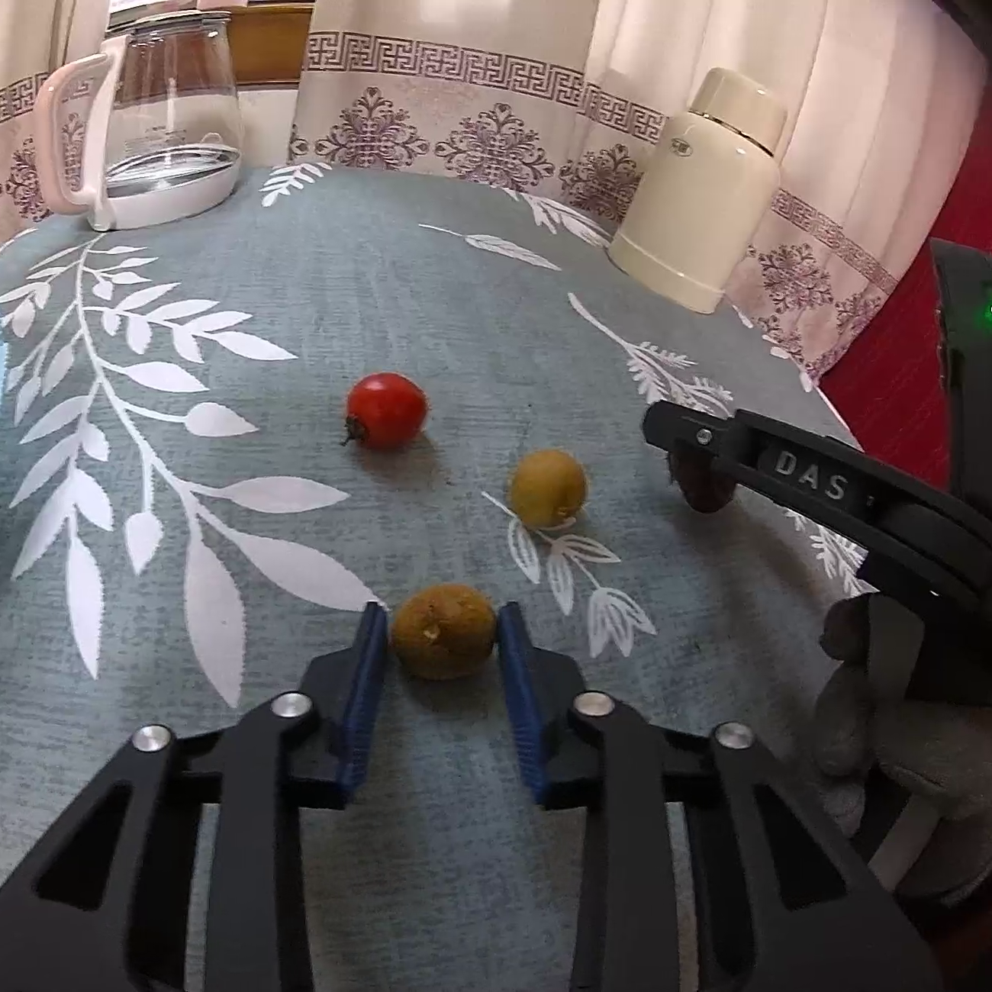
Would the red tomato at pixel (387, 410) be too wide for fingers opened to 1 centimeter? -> yes
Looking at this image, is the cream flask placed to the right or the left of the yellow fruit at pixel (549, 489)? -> right
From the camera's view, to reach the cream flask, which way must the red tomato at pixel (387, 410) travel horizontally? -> right
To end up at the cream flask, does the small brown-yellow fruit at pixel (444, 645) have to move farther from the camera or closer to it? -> farther
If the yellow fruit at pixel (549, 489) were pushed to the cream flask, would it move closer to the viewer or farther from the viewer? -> farther
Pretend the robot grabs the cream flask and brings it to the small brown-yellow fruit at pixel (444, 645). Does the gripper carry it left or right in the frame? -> left
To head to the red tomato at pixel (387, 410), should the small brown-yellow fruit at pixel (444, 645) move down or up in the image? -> up
